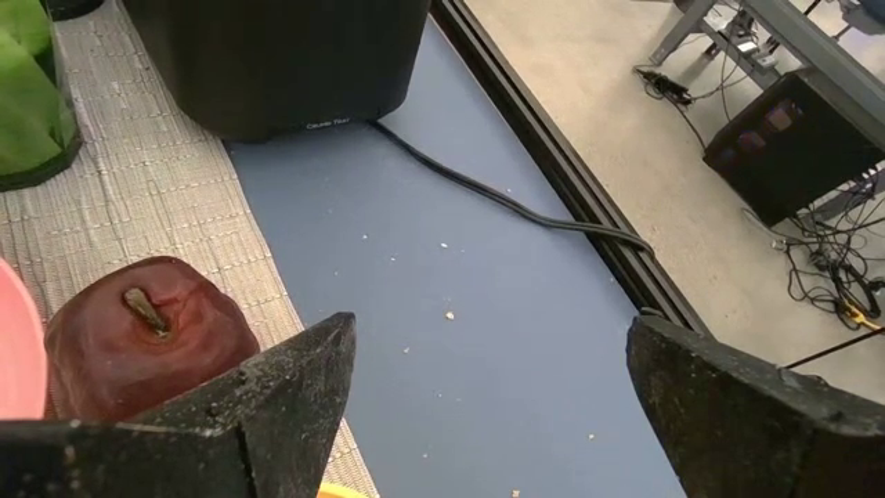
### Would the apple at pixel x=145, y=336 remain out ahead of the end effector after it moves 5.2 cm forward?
No.

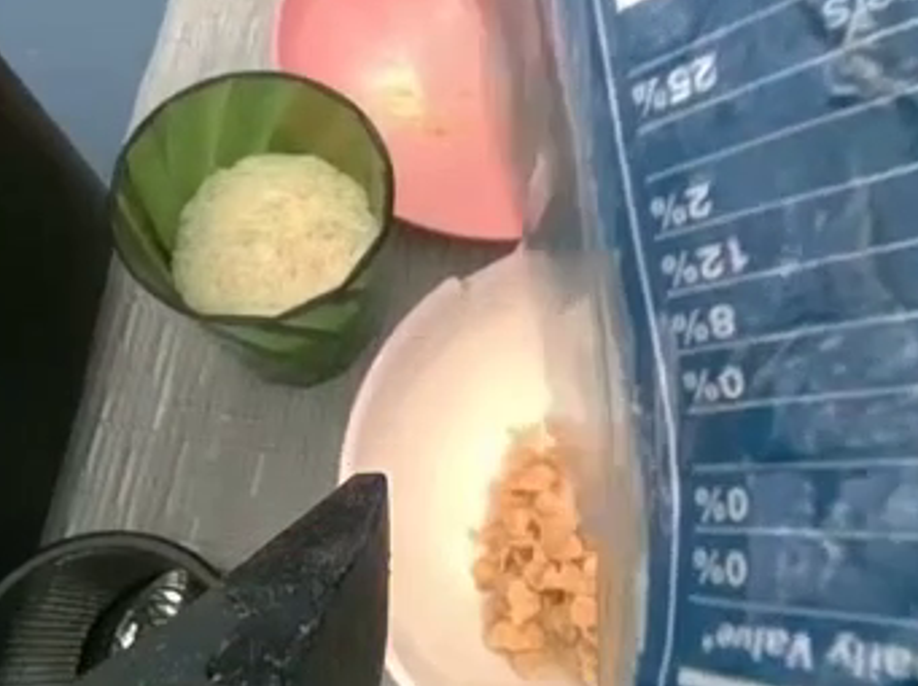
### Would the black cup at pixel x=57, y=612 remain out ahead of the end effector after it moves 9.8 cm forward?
Yes.

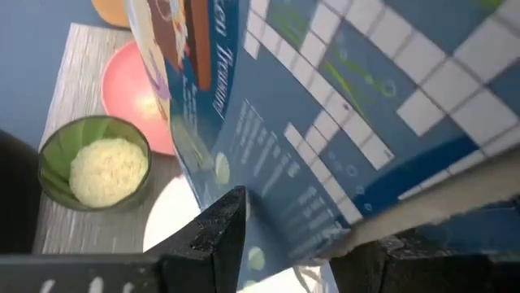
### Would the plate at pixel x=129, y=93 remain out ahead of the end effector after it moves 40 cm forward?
No.

